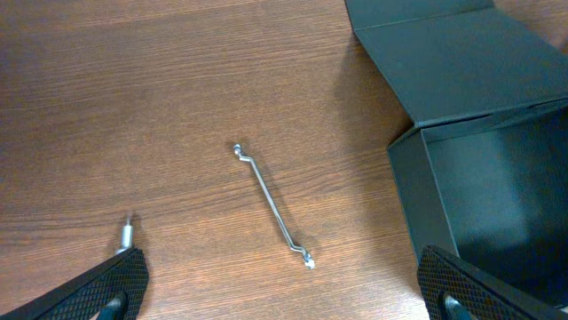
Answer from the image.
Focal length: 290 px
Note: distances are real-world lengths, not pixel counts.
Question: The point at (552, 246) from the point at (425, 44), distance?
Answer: 28.0 cm

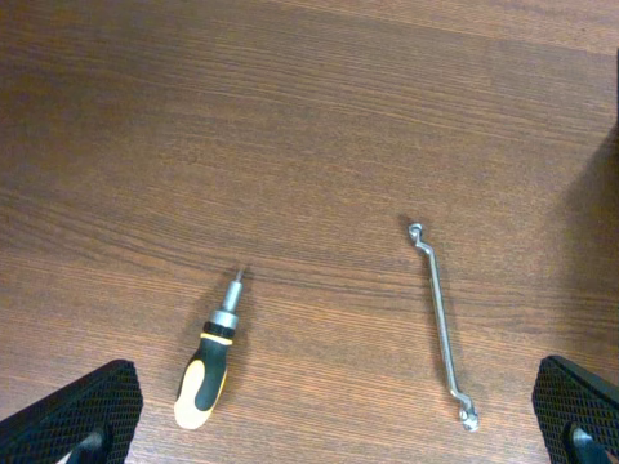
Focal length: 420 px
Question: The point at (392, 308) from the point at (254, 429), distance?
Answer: 14.2 cm

